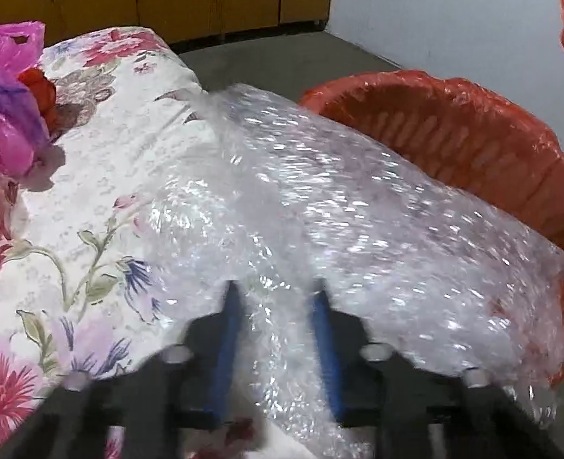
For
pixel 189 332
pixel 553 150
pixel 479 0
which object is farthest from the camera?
pixel 479 0

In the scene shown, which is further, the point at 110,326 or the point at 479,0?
the point at 479,0

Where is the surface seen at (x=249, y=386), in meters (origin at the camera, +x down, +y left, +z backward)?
(0.054, 0.011, -0.106)

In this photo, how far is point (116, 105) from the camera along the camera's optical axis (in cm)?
22.6

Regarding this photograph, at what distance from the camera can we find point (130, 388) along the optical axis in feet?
0.22

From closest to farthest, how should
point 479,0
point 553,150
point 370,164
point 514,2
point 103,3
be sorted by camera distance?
point 370,164 < point 553,150 < point 514,2 < point 479,0 < point 103,3

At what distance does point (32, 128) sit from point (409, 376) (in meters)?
0.22

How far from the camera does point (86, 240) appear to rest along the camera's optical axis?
0.468 ft

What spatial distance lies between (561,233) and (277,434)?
0.976 ft

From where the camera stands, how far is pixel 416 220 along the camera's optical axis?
147 millimetres

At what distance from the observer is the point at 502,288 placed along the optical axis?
0.405 ft

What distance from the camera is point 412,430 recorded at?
5.5 cm

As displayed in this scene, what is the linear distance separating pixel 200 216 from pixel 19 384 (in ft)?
0.37

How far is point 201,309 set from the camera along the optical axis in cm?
12.1

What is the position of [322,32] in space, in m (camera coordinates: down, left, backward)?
(-1.236, -0.259, -1.839)

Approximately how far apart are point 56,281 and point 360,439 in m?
0.14

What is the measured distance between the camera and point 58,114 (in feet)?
0.72

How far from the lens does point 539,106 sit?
970mm

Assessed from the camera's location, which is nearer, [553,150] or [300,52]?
[553,150]

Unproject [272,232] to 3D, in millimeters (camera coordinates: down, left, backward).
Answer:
(1, 4, -142)

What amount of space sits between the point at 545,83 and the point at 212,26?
1.60 m

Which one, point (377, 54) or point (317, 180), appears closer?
point (317, 180)
